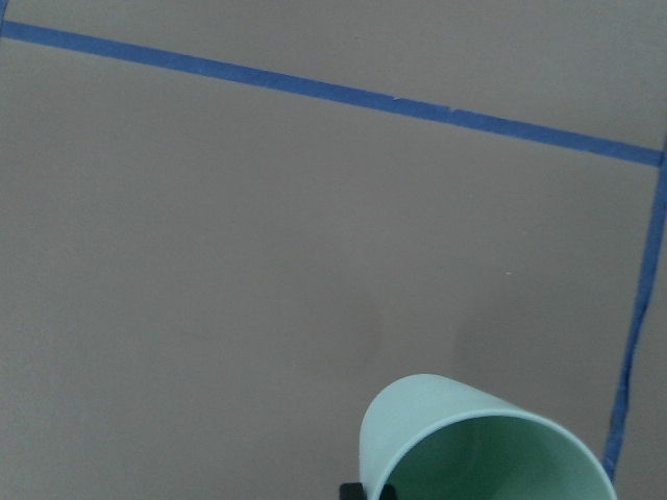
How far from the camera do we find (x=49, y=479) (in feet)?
0.903

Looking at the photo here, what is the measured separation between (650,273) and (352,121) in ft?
0.637

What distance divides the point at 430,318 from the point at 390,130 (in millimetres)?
110

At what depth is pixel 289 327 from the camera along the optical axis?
0.905 ft

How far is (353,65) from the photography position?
27.7cm

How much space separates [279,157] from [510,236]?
140 mm

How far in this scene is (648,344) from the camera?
28.0 centimetres

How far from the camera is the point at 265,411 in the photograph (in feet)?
0.904

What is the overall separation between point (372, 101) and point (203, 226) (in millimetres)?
120

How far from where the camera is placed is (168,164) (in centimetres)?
27.6

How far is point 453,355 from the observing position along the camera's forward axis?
0.277 m

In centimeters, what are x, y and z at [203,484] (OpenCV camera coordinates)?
(-7.4, 13.3, 27.6)

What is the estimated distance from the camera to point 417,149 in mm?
278

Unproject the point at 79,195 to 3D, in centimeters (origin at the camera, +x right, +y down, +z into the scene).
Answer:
(-14.5, -3.2, 27.5)

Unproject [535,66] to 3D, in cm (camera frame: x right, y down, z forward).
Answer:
(11.6, -10.7, 27.8)

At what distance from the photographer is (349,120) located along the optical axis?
0.910 ft

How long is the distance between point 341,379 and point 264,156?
13.5cm
